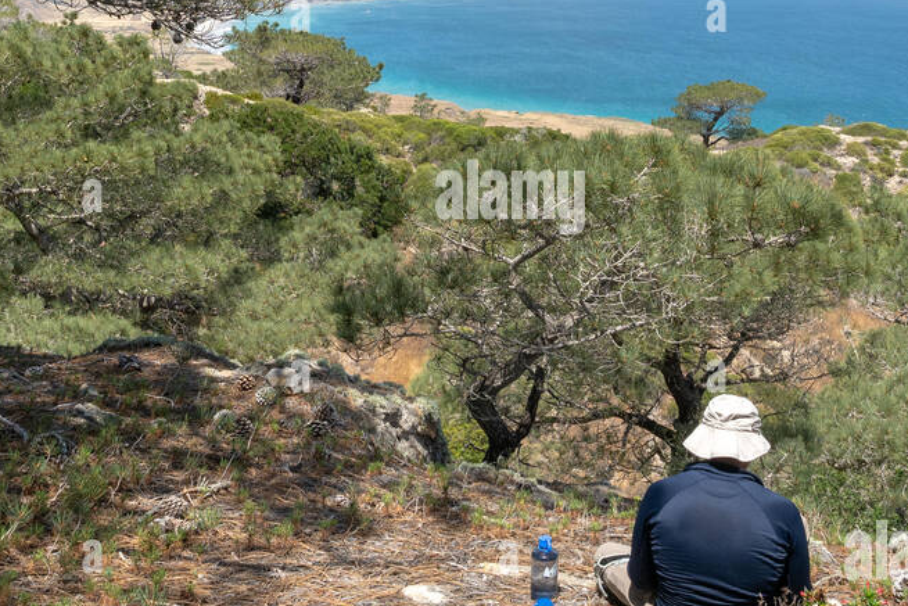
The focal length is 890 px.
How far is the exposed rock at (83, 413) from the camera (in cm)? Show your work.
Edge pixels: (61, 403), (115, 421)
Physical size: about 32.5 cm
Size in the image = sqrt((115 - 61)^2 + (421 - 403)^2) = 57 px
Depth = focal length * physical size / size in the image = 890 * 32.5 / 57 = 507.5 cm
